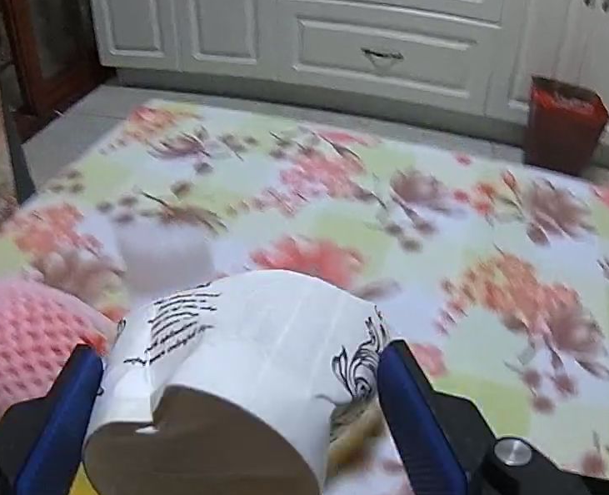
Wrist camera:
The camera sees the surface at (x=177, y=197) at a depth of 15.9 in.
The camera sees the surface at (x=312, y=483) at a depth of 3.6 in.
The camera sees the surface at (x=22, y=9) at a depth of 61.4 in.
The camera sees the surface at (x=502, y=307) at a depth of 12.7 in.
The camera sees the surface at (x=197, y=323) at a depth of 4.2 in.
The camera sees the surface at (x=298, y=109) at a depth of 70.1 in.
